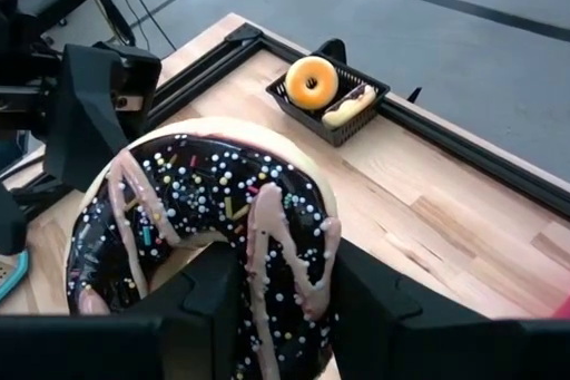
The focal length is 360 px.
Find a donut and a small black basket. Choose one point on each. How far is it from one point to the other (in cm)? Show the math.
Donut: pixel (212, 181), depth: about 8.5 cm
Small black basket: pixel (352, 78), depth: about 55.2 cm
Gap across the image: about 23.2 cm
Depth gap = 55.2 - 8.5 = 46.7 cm
Total distance = sqrt(gap across the image^2 + depth gap^2) = sqrt(23.2^2 + 46.7^2) = 52.1 cm
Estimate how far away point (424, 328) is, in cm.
5.3
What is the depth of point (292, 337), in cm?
8.3
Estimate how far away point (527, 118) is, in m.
1.473
